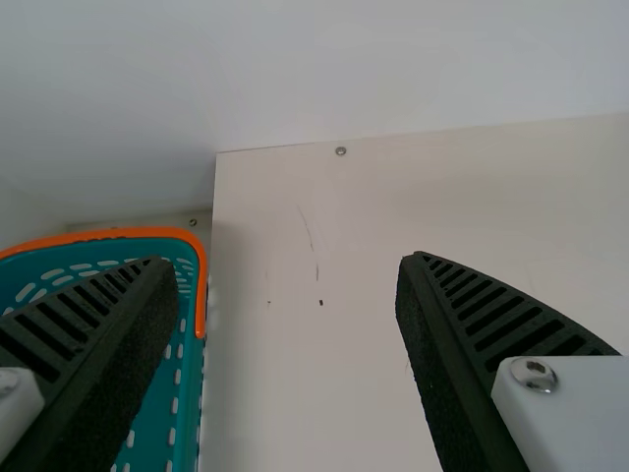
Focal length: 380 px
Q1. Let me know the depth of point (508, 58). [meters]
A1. 0.434 m.

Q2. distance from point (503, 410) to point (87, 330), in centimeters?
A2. 8.2 cm.

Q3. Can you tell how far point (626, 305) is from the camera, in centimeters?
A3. 40.1 cm.

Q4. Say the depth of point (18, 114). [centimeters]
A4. 45.8 cm.

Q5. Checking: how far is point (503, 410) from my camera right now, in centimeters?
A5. 6.4 cm.

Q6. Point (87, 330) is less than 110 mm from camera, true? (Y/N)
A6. Y.

